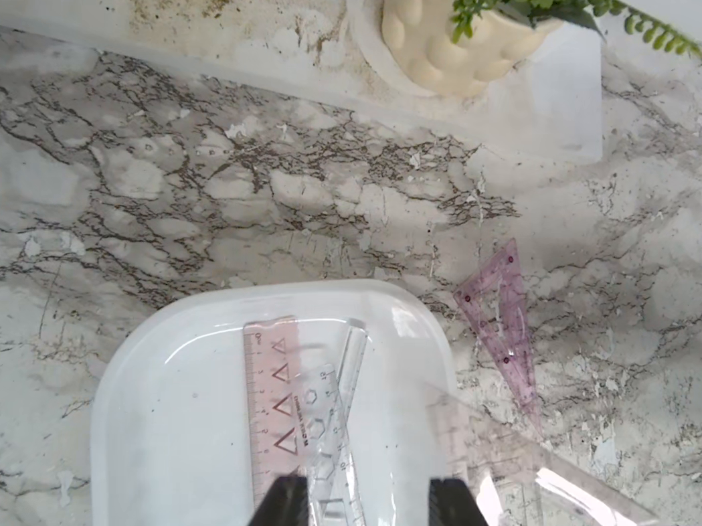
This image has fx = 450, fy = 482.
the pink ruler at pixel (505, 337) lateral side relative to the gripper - Right
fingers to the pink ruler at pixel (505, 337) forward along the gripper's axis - 20 cm
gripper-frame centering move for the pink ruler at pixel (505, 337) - Right: 10 cm, down: 11 cm
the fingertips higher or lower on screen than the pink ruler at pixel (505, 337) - Lower
